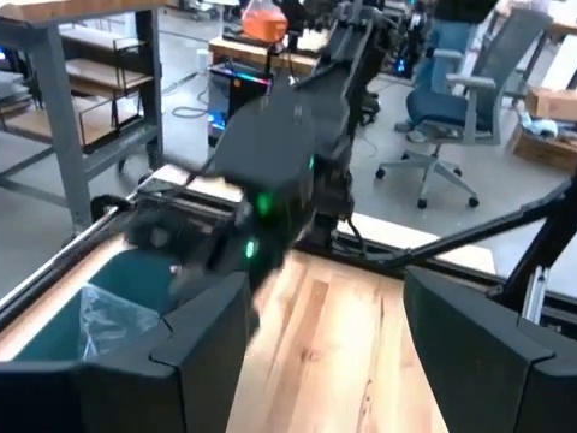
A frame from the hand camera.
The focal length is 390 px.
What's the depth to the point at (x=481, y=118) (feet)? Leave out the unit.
7.6

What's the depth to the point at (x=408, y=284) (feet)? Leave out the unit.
0.3

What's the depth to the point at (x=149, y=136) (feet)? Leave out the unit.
6.4

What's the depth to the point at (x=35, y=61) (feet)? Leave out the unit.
4.1

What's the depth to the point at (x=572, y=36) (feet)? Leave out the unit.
11.9

